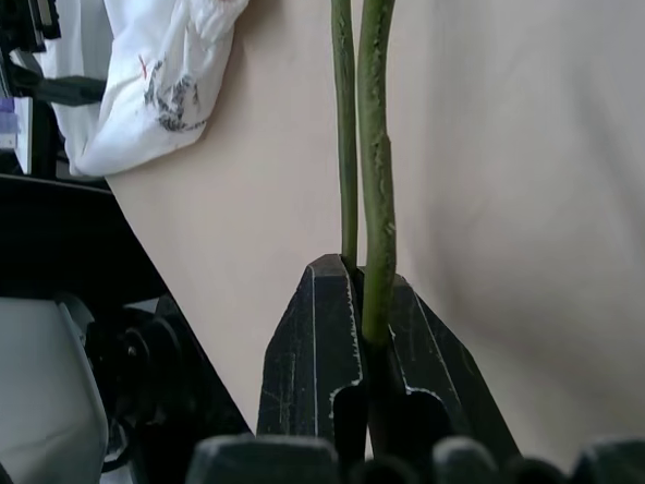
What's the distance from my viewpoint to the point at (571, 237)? Around 93 millimetres.
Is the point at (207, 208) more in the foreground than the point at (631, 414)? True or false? False.
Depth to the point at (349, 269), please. Around 100 millimetres.
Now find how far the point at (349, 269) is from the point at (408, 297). Around 25 millimetres.
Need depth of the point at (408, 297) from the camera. Around 77 millimetres.
